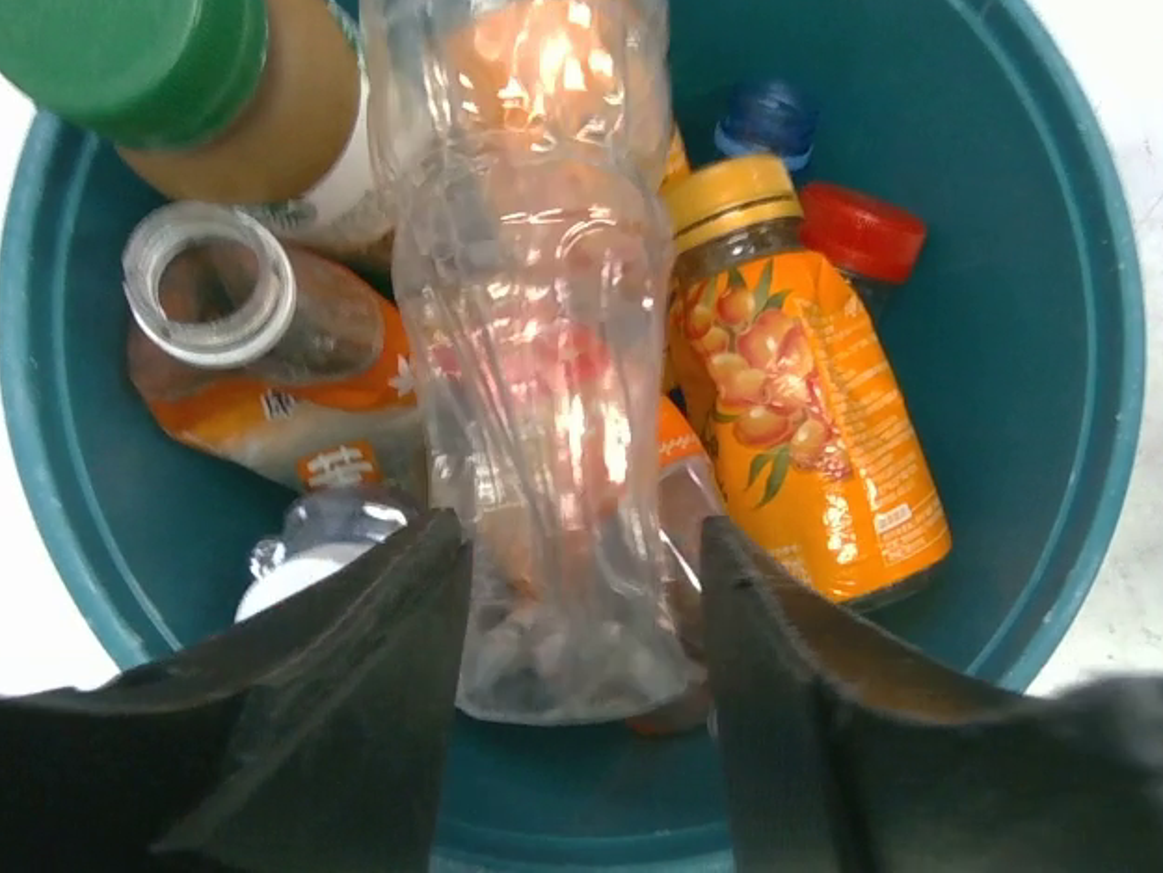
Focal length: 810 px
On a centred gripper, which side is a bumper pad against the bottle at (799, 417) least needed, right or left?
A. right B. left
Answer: B
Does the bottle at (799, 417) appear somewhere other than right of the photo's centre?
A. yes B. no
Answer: B
